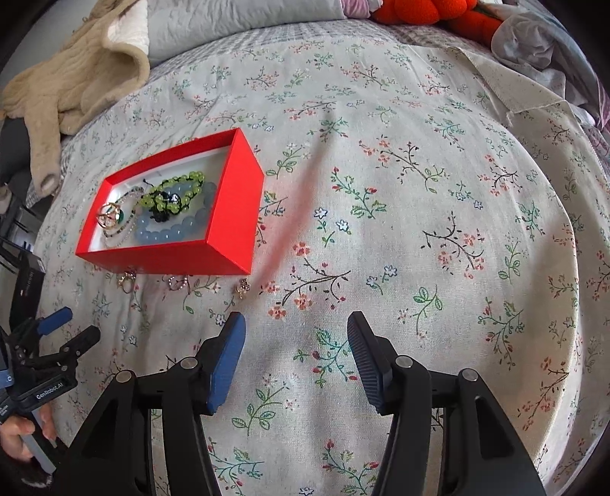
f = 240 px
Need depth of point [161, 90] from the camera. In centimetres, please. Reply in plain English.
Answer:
Seen from the camera, point [161, 90] lies at a depth of 31.9 centimetres.
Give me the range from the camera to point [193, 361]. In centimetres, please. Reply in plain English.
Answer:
The camera depth at point [193, 361] is 7.4 centimetres.
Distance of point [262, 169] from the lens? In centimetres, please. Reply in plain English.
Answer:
Measured from the camera, point [262, 169] is 20.4 centimetres away.
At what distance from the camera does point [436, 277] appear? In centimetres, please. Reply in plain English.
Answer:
From where the picture was taken, point [436, 277] is about 14.1 centimetres away.
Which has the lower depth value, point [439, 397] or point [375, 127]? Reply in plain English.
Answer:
Measured from the camera, the closer of point [439, 397] and point [375, 127] is point [439, 397].
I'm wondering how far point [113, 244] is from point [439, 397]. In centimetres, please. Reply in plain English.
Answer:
The real-world distance between point [439, 397] and point [113, 244] is approximately 25.4 centimetres.
